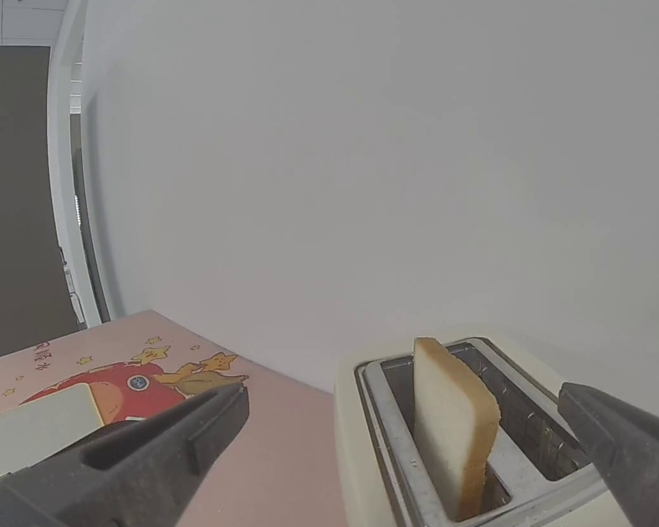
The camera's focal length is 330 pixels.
The camera's distance to the spot at pixel (504,54) comes out to 207 mm.
The range from the camera to the spot at pixel (358,91) is 311 mm.
Taking the spot at pixel (651,233) as the reference, the spot at pixel (433,168) is farther away by 109 mm.
As the crow flies, the spot at pixel (433,168) to the spot at pixel (651,233) is 192 mm.
When the spot at pixel (446,182) and the spot at pixel (115,358) are compared by camera distance, the farther is the spot at pixel (115,358).
Measured from the camera, the spot at pixel (656,45) is 127 mm away.
